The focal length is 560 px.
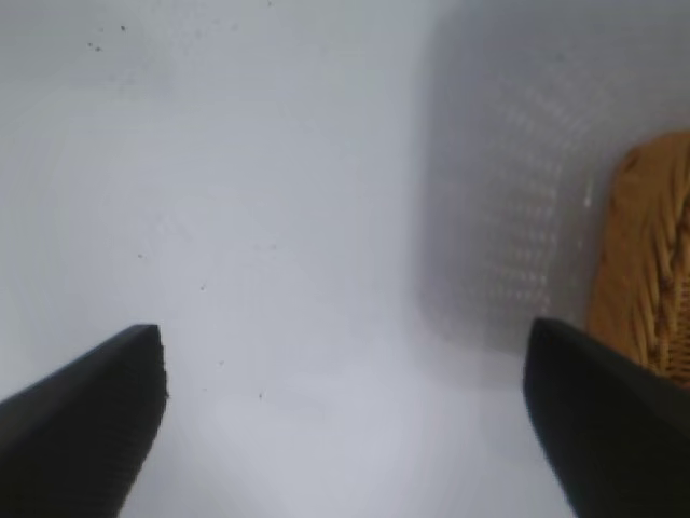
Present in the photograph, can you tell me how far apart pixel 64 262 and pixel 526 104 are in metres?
0.224

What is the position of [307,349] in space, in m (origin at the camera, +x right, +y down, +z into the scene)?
(-0.023, 0.054, 0.287)

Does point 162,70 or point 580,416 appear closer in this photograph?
point 580,416

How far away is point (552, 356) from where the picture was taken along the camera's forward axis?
4.26 inches

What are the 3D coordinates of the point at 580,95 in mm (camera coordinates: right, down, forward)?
(104, -68, 254)

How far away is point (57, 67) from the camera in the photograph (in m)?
0.230

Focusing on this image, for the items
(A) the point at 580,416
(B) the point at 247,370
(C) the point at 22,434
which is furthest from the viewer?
(B) the point at 247,370

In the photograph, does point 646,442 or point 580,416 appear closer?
point 646,442

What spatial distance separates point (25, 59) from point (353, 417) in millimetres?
228

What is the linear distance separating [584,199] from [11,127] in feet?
0.855

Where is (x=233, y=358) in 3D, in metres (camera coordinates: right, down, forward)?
(-0.060, 0.058, 0.285)

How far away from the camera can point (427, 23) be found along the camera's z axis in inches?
9.34

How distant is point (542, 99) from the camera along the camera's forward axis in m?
0.253

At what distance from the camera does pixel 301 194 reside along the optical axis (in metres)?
0.258

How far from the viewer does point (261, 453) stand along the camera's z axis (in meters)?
0.306

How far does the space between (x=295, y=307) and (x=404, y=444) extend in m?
0.105

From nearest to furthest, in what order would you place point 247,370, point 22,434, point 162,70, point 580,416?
point 22,434 < point 580,416 < point 162,70 < point 247,370

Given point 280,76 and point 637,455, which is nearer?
point 637,455

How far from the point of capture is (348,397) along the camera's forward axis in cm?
30.0

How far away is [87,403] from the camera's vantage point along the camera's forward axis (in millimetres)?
89

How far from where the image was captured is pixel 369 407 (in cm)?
30.3

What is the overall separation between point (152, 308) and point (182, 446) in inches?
3.25

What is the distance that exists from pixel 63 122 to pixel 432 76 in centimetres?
16.0
